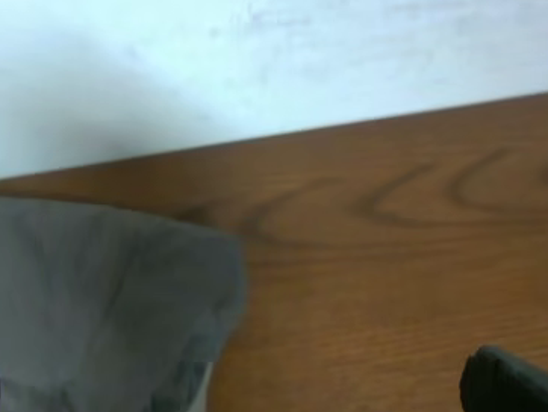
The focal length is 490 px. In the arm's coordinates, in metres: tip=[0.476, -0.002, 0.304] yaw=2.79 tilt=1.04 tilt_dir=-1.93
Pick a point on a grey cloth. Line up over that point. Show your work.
Grey cloth: pixel (93, 291)
Spot straight below the gripper: below the picture
Error right in the picture ~ -0.094 m
Error up in the picture ~ 0.112 m
Picture right, in the arm's axes = (cos(yaw), sin(yaw)) = (cos(2.79), sin(2.79)) = (-0.939, 0.344)
Picture up, in the arm's axes = (-sin(yaw), cos(yaw)) = (-0.344, -0.939)
Move = error right * picture right + error up * picture up = -0.094 * (-0.939, 0.344) + 0.112 * (-0.344, -0.939) = (0.050, -0.138) m
Target = tip + move = (0.476, -0.002) + (0.050, -0.138) = (0.526, -0.140) m
Length of the move = sqrt(0.050**2 + (-0.138)**2) = 0.147 m
Lined up before the move (within 0.02 m)? 0.147 >= 0.02, so no
